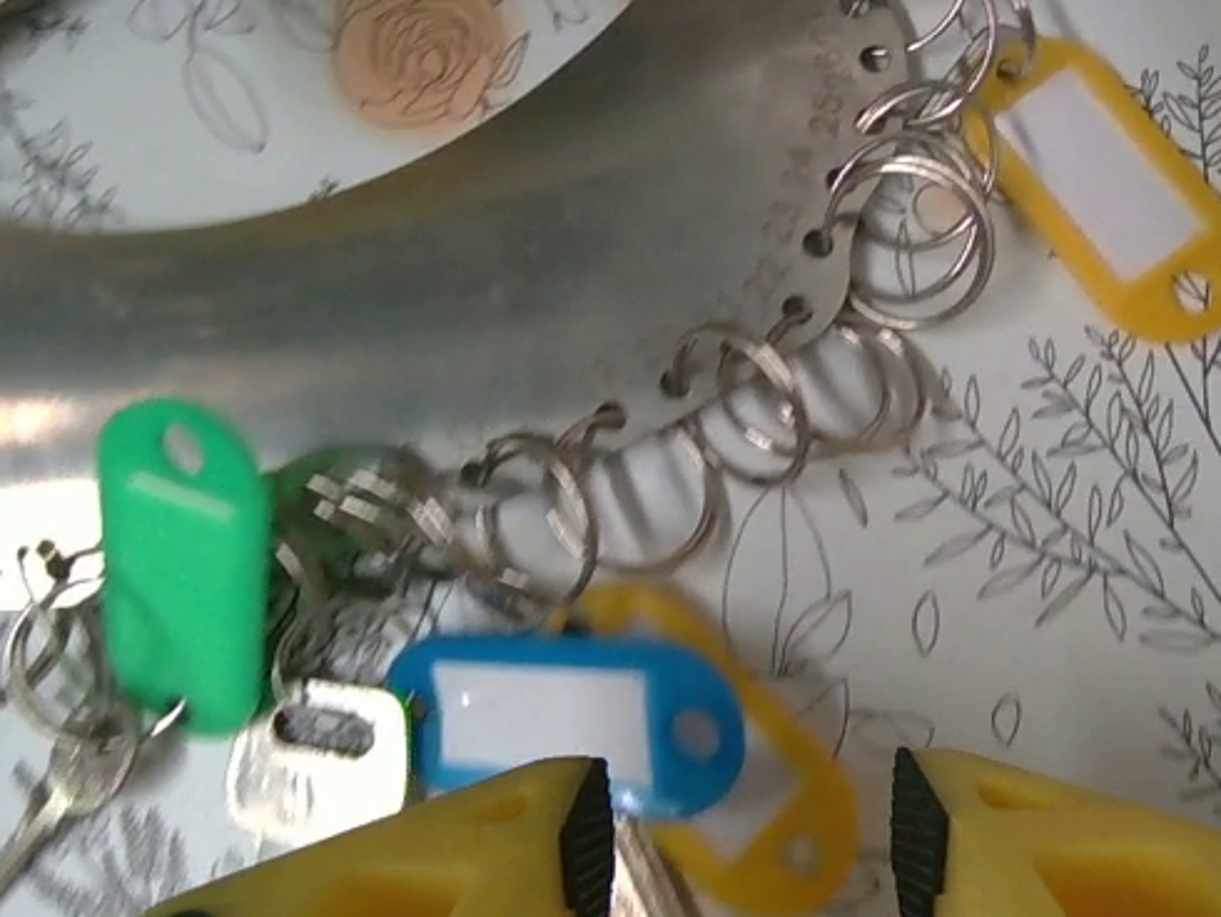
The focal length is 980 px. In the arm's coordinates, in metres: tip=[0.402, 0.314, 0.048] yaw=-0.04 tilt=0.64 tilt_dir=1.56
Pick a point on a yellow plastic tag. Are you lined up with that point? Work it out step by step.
Yellow plastic tag: pixel (1107, 180)
Spot straight below the gripper: (754, 764)
Gap right in the image ~ 0.051 m
Gap up in the image ~ 0.076 m
Image right, in the arm's axes = (cos(yaw), sin(yaw)) = (cos(-0.04), sin(-0.04)) = (0.999, -0.040)
Image up, in the arm's axes = (-sin(yaw), cos(yaw)) = (0.040, 0.999)
Move = gap right * image right + gap up * image up = 0.051 * (0.999, -0.040) + 0.076 * (0.040, 0.999) = (0.054, 0.074) m
Target = tip + move = (0.402, 0.314) + (0.054, 0.074) = (0.456, 0.388) m
Distance to move = sqrt(0.054**2 + 0.074**2) = 0.092 m
Lined up (within 0.02 m)? 0.092 >= 0.02, so no
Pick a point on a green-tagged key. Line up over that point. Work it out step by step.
Green-tagged key: pixel (180, 554)
Spot straight below the gripper: (754, 764)
Gap right in the image ~ -0.068 m
Gap up in the image ~ 0.026 m
Image right, in the arm's axes = (cos(yaw), sin(yaw)) = (cos(-0.04), sin(-0.04)) = (0.999, -0.040)
Image up, in the arm's axes = (-sin(yaw), cos(yaw)) = (0.040, 0.999)
Move = gap right * image right + gap up * image up = -0.068 * (0.999, -0.040) + 0.026 * (0.040, 0.999) = (-0.067, 0.029) m
Target = tip + move = (0.402, 0.314) + (-0.067, 0.029) = (0.335, 0.343) m
Distance to move = sqrt((-0.067)**2 + 0.029**2) = 0.073 m
Lined up before the move (within 0.02 m)? 0.073 >= 0.02, so no
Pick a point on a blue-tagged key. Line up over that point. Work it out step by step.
Blue-tagged key: pixel (571, 728)
Spot straight below the gripper: (754, 764)
Gap right in the image ~ -0.022 m
Gap up in the image ~ 0.005 m
Image right, in the arm's axes = (cos(yaw), sin(yaw)) = (cos(-0.04), sin(-0.04)) = (0.999, -0.040)
Image up, in the arm's axes = (-sin(yaw), cos(yaw)) = (0.040, 0.999)
Move = gap right * image right + gap up * image up = -0.022 * (0.999, -0.040) + 0.005 * (0.040, 0.999) = (-0.022, 0.006) m
Target = tip + move = (0.402, 0.314) + (-0.022, 0.006) = (0.380, 0.320) m
Distance to move = sqrt((-0.022)**2 + 0.006**2) = 0.023 m
Lined up before the move (within 0.02 m)? 0.023 >= 0.02, so no
